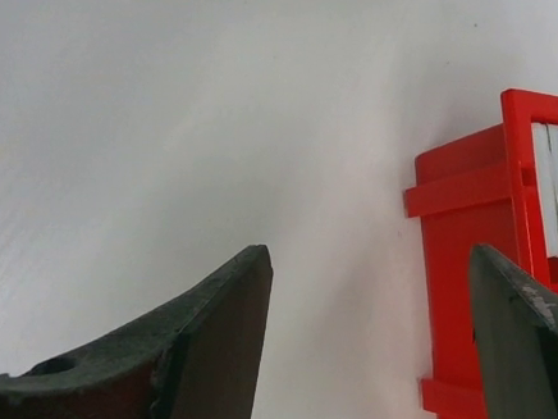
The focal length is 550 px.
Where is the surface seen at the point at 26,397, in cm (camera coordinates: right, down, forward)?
(-2.0, 1.5, 5.0)

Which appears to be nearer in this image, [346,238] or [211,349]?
[211,349]

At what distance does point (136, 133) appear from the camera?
8.85 inches

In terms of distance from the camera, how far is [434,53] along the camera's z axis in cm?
28.7

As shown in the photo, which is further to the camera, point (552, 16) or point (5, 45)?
point (552, 16)

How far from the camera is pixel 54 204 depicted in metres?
0.212

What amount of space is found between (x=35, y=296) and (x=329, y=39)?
0.539 feet

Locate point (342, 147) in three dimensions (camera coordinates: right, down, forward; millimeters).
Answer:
(30, -29, 258)

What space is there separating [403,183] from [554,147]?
7.9 centimetres

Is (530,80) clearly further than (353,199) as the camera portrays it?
Yes

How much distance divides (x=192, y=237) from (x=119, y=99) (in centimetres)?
6.0

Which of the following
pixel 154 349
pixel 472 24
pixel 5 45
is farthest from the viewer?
pixel 472 24

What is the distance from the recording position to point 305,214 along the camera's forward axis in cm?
24.6

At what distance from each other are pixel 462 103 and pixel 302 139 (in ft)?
0.330

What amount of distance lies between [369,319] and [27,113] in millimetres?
159

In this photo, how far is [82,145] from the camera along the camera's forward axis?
0.714 ft

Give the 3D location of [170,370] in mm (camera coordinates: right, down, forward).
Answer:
(-14, 22, 80)

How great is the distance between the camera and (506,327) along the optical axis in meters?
0.101

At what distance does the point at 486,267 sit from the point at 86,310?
14.7cm

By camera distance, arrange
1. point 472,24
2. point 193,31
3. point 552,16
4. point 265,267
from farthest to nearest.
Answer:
point 552,16, point 472,24, point 193,31, point 265,267

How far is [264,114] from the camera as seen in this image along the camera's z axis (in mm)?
246

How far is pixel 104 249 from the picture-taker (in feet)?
0.707

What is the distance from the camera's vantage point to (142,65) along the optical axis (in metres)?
0.229
